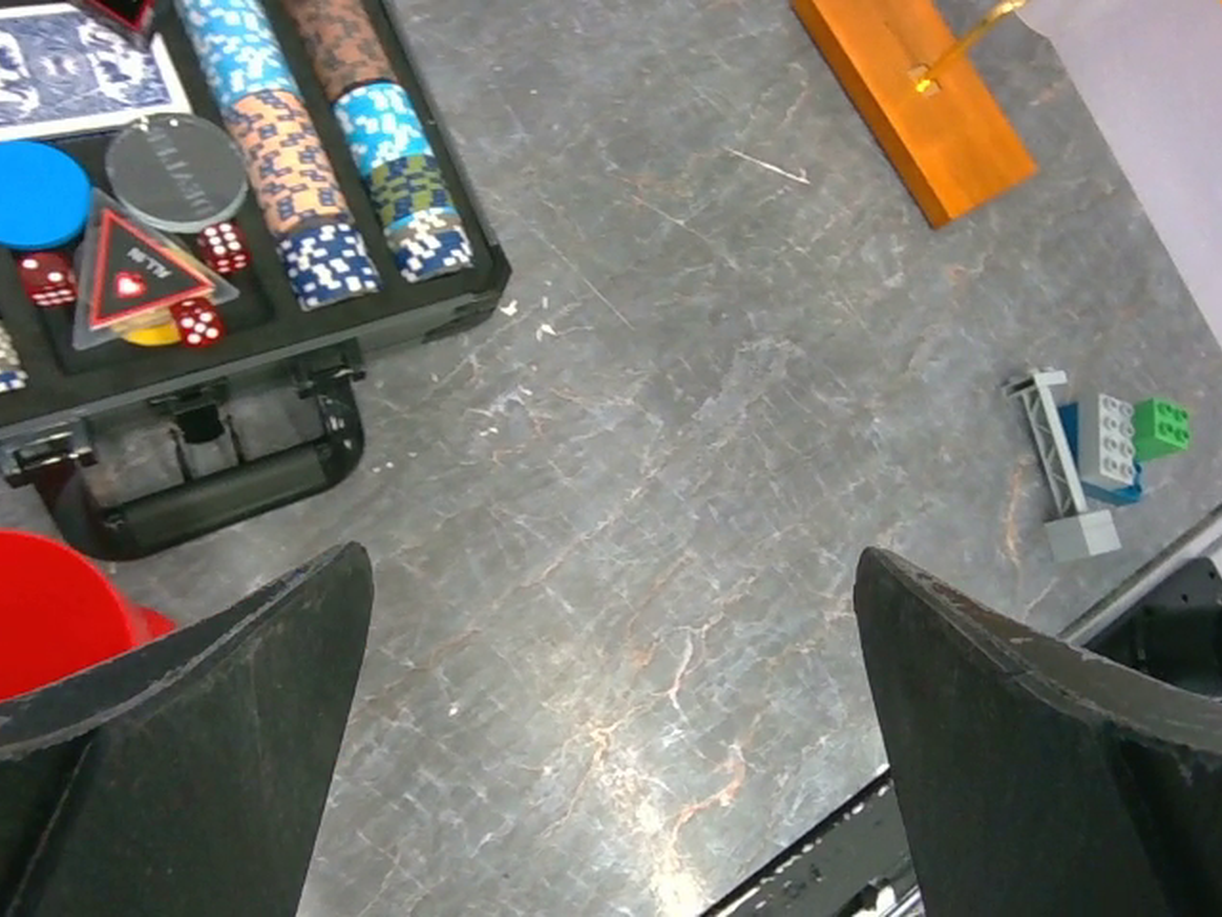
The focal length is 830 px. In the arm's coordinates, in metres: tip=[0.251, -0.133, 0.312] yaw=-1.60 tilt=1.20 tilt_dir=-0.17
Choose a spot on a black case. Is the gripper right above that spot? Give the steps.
Black case: pixel (25, 430)
Spot straight below the gripper: (424, 660)
Error right in the image ≈ -0.174 m
Error up in the image ≈ 0.086 m
Image right, in the arm's axes = (cos(yaw), sin(yaw)) = (cos(-1.60), sin(-1.60)) = (-0.029, -1.000)
Image up, in the arm's axes = (-sin(yaw), cos(yaw)) = (1.000, -0.029)
Move = error right × image right + error up × image up = -0.174 × (-0.029, -1.000) + 0.086 × (1.000, -0.029) = (0.091, 0.172) m
Target = tip + move = (0.251, -0.133) + (0.091, 0.172) = (0.342, 0.039) m
Distance to move = √(0.091² + 0.172²) = 0.195 m
Lined up (within 0.02 m)? 0.195 ≥ 0.02, so no
